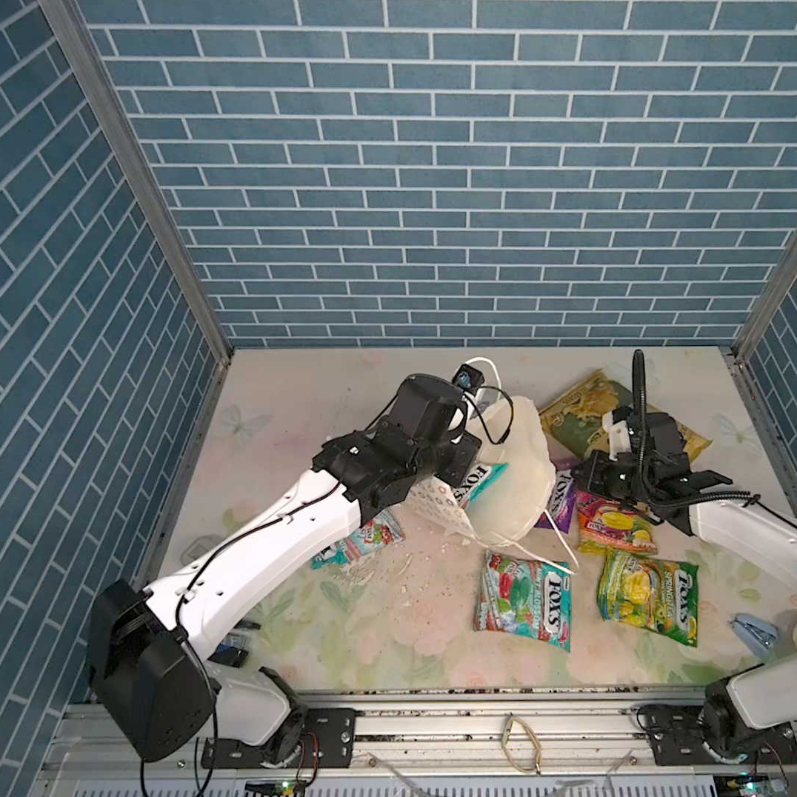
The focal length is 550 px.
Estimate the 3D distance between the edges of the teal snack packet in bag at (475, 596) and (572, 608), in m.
0.154
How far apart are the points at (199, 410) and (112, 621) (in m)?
0.844
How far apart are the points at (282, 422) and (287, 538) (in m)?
0.672
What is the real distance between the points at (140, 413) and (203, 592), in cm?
65.5
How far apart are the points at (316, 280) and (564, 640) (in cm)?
82.1
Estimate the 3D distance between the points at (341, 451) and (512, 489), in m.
0.435
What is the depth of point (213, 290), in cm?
113.7
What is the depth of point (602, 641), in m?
0.839
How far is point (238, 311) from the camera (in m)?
1.190
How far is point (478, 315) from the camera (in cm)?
120.6
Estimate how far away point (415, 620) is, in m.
0.859
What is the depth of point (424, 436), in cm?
58.5
